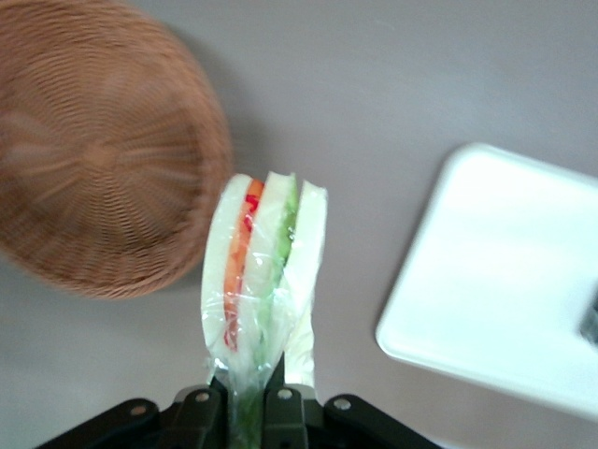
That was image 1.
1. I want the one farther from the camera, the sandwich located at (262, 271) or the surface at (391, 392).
the surface at (391, 392)
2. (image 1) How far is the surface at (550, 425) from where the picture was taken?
18.7 in
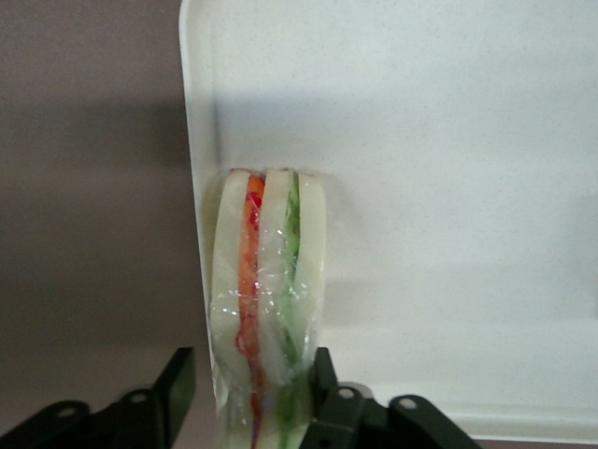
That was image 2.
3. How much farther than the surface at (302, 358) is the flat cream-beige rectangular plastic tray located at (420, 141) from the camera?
1.6 in
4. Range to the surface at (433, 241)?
7.7 in
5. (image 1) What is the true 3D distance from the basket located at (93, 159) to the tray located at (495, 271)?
18.0 in
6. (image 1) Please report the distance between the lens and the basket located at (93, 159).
15.1 in
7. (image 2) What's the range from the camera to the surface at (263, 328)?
5.3 in
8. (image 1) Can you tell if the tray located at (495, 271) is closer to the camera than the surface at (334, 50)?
no
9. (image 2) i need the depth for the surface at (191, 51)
6.4 in
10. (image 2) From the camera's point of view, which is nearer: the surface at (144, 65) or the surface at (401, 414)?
the surface at (401, 414)
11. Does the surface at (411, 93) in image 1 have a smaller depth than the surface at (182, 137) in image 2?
no
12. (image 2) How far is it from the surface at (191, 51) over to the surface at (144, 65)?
1.0 in
